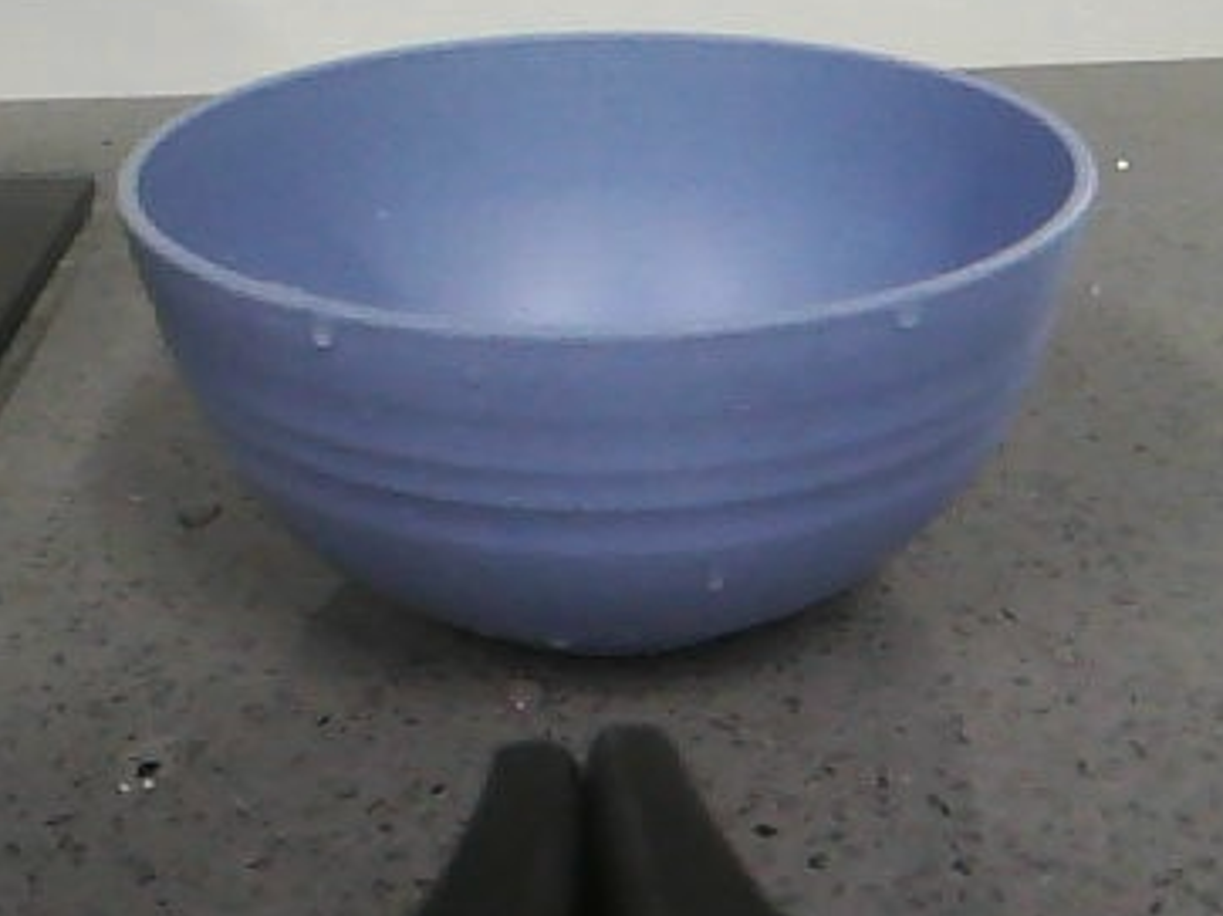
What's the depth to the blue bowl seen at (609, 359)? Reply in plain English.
From the viewpoint of this photo, the blue bowl seen at (609, 359) is 19.5 centimeters away.
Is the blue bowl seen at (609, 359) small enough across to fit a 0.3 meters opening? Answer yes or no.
yes
